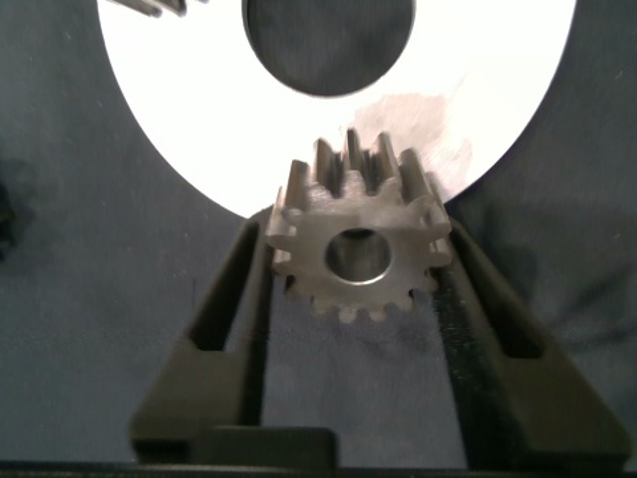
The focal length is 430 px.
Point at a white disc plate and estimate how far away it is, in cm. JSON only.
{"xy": [181, 134], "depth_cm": 14.0}
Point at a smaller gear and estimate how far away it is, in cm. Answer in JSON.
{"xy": [353, 252], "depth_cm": 11.0}
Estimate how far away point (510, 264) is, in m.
0.152
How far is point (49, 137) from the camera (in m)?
0.148
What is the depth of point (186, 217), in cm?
15.3
